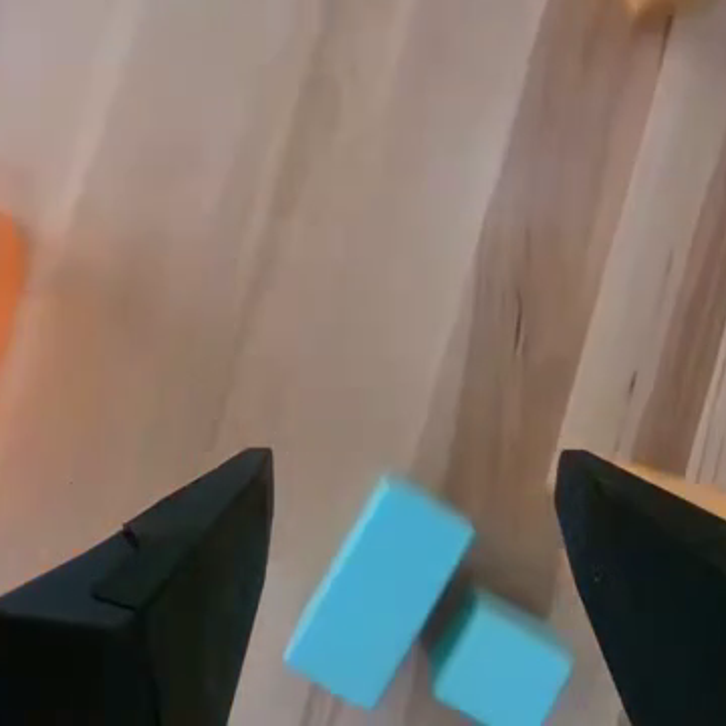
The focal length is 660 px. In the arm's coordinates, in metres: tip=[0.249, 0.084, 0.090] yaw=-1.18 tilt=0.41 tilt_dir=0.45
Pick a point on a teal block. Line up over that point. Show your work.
Teal block: at (406, 545)
Spot straight below the gripper: (407, 444)
Offset right in the picture ~ -0.001 m
Offset up in the picture ~ -0.027 m
Picture right, in the arm's axes = (cos(yaw), sin(yaw)) = (cos(-1.18), sin(-1.18)) = (0.381, -0.925)
Picture up, in the arm's axes = (-sin(yaw), cos(yaw)) = (0.925, 0.381)
Move = offset right * picture right + offset up * picture up = -0.001 * (0.381, -0.925) + (-0.027) * (0.925, 0.381) = (-0.025, -0.009) m
New position = tip + move = (0.249, 0.084) + (-0.025, -0.009) = (0.224, 0.075) m
Distance to move = sqrt((-0.025)**2 + (-0.009)**2) = 0.027 m
Lined up already (within 0.02 m)? 0.027 >= 0.02, so no
